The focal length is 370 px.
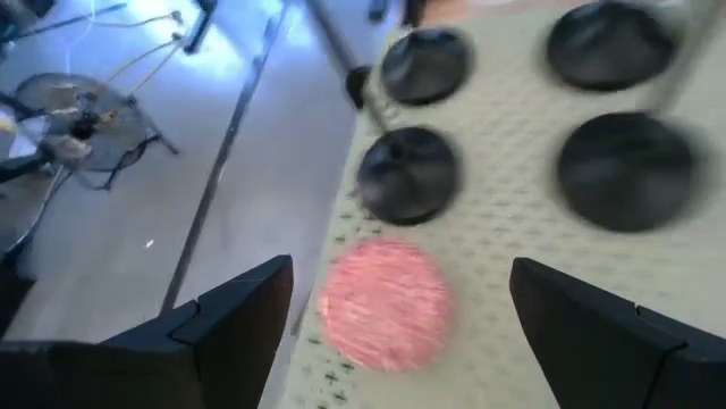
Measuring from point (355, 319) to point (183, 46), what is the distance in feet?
9.237

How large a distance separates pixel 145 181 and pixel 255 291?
224.8 cm

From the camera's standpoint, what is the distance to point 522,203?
0.197m

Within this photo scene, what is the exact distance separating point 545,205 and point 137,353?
7.55 inches

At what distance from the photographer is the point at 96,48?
2938mm

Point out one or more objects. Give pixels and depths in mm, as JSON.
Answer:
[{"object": "pink disc", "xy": [385, 303], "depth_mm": 161}]

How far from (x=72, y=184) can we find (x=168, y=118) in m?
0.754

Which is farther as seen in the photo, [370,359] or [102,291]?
[102,291]

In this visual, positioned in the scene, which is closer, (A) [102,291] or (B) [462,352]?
(B) [462,352]

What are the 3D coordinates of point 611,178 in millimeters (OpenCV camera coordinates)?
(117, -14, 174)

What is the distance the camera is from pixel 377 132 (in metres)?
0.250

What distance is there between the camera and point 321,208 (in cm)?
147.4

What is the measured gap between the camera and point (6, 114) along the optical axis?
2336 millimetres

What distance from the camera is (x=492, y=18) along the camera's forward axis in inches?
10.10

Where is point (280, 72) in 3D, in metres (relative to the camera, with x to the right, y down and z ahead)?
(-0.456, -0.723, 1.947)

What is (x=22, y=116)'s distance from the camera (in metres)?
2.235

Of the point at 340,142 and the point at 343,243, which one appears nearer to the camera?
the point at 343,243

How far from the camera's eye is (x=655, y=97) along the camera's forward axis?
0.194m
